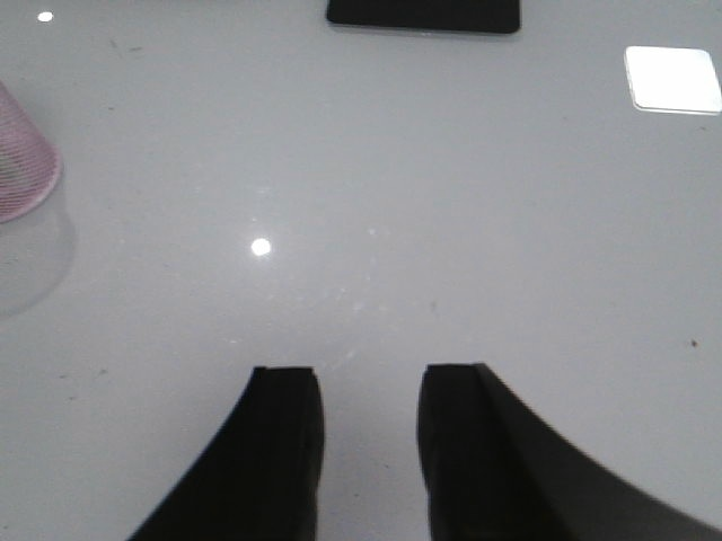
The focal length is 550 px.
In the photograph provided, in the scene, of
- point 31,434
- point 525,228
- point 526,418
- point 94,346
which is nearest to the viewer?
point 526,418

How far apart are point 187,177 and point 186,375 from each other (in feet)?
0.489

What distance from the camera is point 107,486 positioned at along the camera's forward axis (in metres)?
0.297

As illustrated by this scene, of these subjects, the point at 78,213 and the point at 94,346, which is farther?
the point at 78,213

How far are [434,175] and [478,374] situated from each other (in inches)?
11.78

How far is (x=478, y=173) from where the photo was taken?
1.296 ft

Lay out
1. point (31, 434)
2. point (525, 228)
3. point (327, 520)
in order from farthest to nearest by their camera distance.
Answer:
1. point (525, 228)
2. point (31, 434)
3. point (327, 520)

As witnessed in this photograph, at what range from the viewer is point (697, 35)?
460 mm

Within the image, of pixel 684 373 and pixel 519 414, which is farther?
pixel 684 373

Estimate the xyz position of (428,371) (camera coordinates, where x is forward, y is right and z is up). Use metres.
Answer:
(0.115, 0.015, -0.024)

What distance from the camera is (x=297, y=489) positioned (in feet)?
0.251

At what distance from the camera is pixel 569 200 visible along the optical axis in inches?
15.00

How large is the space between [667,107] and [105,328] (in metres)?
0.425

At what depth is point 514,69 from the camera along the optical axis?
1.465ft

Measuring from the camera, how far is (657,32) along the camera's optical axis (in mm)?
463

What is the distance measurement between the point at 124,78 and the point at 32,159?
11.7 cm

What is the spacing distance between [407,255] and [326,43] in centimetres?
21.6

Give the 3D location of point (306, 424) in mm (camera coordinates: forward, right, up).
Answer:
(93, -9, -28)

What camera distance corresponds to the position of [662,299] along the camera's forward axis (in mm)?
341

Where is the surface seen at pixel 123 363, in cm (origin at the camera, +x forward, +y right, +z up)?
(33.1, -13.9, -6.3)

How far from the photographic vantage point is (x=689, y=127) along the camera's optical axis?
41.0cm

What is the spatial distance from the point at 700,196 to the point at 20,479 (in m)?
0.449

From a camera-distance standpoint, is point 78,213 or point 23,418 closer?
point 23,418
